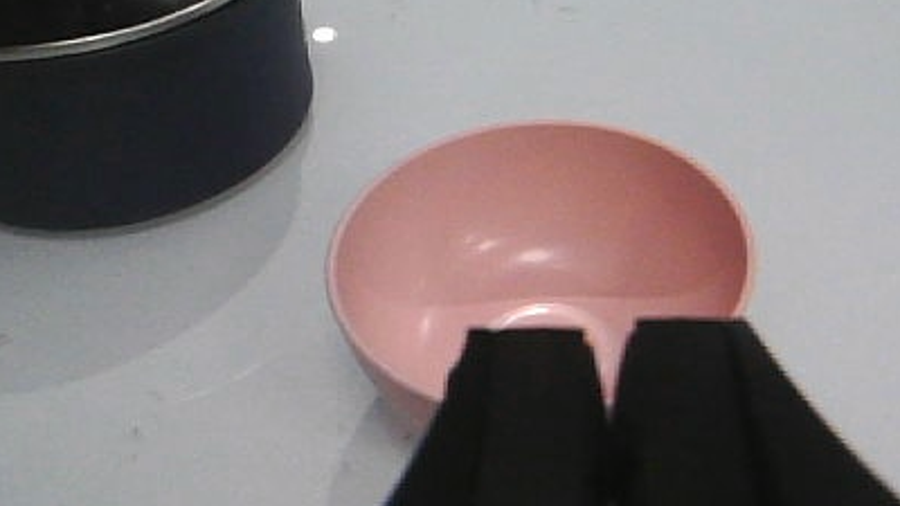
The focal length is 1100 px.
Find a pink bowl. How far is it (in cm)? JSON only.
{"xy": [572, 226], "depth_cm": 40.9}
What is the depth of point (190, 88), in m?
0.421
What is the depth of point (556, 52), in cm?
55.7
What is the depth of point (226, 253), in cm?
43.7
